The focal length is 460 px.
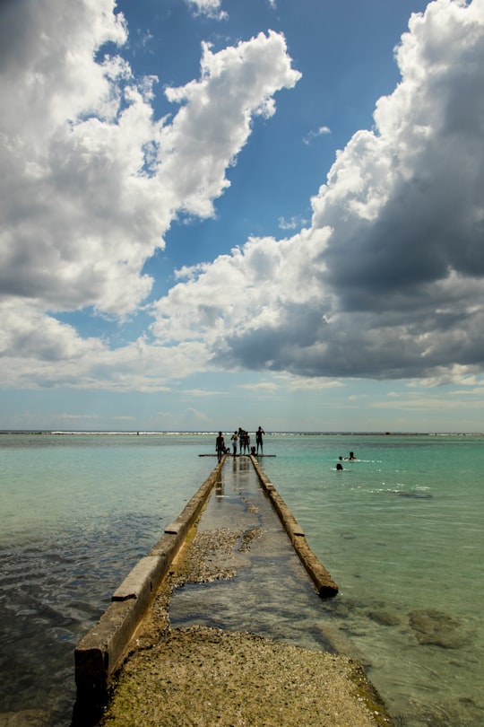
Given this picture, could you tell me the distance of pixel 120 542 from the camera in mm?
9867

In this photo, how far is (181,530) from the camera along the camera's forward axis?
29.5ft

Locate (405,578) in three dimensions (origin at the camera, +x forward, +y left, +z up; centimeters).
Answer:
(762, -274, -359)

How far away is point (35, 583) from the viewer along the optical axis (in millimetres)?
7195

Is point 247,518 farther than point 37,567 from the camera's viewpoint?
Yes

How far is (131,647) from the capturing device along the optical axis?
4535mm

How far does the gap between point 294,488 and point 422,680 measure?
15239 millimetres

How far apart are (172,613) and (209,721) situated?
2382 mm

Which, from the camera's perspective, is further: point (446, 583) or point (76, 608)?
point (446, 583)

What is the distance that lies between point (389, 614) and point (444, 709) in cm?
207

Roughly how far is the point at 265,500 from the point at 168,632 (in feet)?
33.1

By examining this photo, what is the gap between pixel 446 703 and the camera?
412 centimetres

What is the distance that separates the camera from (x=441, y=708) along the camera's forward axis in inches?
159

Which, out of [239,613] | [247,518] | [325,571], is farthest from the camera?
[247,518]

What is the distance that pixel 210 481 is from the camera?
18234 mm

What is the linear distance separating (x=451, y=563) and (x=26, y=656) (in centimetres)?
739

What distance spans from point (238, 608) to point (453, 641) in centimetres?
256

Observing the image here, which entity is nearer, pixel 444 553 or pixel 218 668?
pixel 218 668

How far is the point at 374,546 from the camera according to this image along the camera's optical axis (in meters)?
9.80

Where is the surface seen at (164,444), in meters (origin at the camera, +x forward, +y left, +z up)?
(75.25, 12.81, -13.40)

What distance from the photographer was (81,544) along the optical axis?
9.74 meters

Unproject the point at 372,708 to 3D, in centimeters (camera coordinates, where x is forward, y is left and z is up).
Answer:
(366, -105, -277)

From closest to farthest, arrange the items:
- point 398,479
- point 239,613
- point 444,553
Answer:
point 239,613 → point 444,553 → point 398,479
